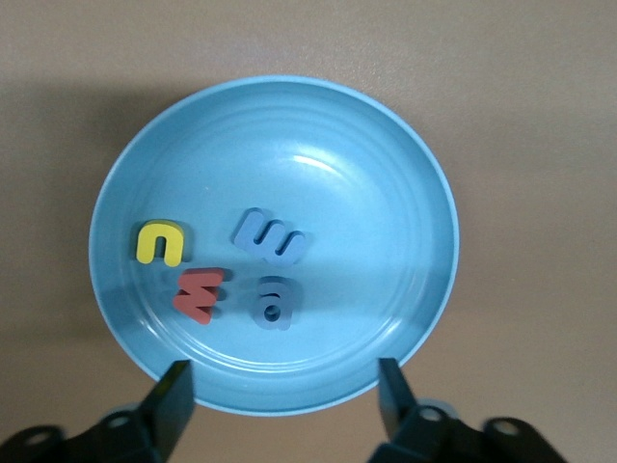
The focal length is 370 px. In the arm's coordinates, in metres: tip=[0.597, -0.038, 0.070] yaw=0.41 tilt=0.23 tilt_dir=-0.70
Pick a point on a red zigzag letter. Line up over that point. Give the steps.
Red zigzag letter: pixel (196, 298)
Where the gripper would land: (280, 299)
Error right in the image ≈ -0.048 m
Error up in the image ≈ 0.005 m
Image right, in the arm's axes = (cos(yaw), sin(yaw)) = (cos(0.41), sin(0.41)) = (0.917, 0.399)
Image up, in the arm's axes = (-sin(yaw), cos(yaw)) = (-0.399, 0.917)
Move = error right * image right + error up * image up = -0.048 * (0.917, 0.399) + 0.005 * (-0.399, 0.917) = (-0.046, -0.015) m
New position = tip + move = (0.597, -0.038) + (-0.046, -0.015) = (0.551, -0.053) m
Length of the move = sqrt((-0.046)^2 + (-0.015)^2) = 0.048 m
Lined up before the move (within 0.02 m)? 0.048 >= 0.02, so no
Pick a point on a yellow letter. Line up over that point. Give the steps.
Yellow letter: pixel (166, 229)
Where the gripper would land: (280, 299)
Error right in the image ≈ -0.059 m
Error up in the image ≈ 0.047 m
Image right, in the arm's axes = (cos(yaw), sin(yaw)) = (cos(0.41), sin(0.41)) = (0.917, 0.399)
Image up, in the arm's axes = (-sin(yaw), cos(yaw)) = (-0.399, 0.917)
Move = error right * image right + error up * image up = -0.059 * (0.917, 0.399) + 0.047 * (-0.399, 0.917) = (-0.073, 0.020) m
New position = tip + move = (0.597, -0.038) + (-0.073, 0.020) = (0.524, -0.018) m
Length of the move = sqrt((-0.073)^2 + 0.020^2) = 0.076 m
Lined up before the move (within 0.02 m)? 0.076 >= 0.02, so no
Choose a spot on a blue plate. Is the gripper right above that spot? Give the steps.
Blue plate: pixel (305, 153)
Where the gripper would land: (280, 299)
Error right in the image ≈ 0.017 m
Error up in the image ≈ 0.085 m
Image right, in the arm's axes = (cos(yaw), sin(yaw)) = (cos(0.41), sin(0.41)) = (0.917, 0.399)
Image up, in the arm's axes = (-sin(yaw), cos(yaw)) = (-0.399, 0.917)
Move = error right * image right + error up * image up = 0.017 * (0.917, 0.399) + 0.085 * (-0.399, 0.917) = (-0.018, 0.085) m
New position = tip + move = (0.597, -0.038) + (-0.018, 0.085) = (0.579, 0.047) m
Length of the move = sqrt((-0.018)^2 + 0.085^2) = 0.087 m
Lined up (within 0.02 m)? 0.087 >= 0.02, so no
